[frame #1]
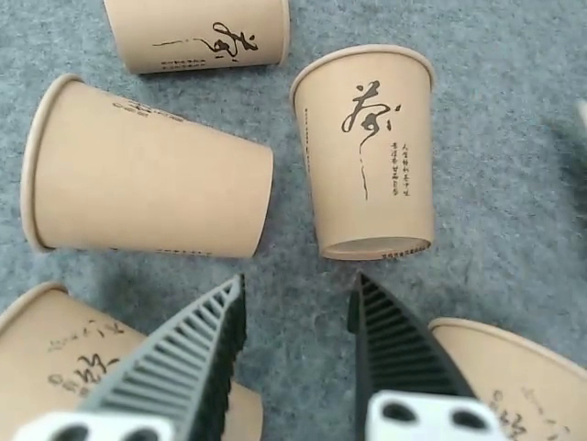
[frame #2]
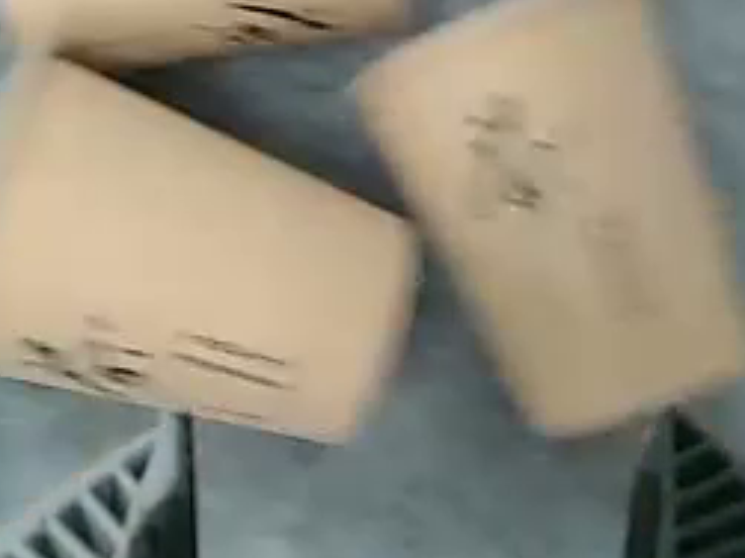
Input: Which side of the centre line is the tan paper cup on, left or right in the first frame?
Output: left
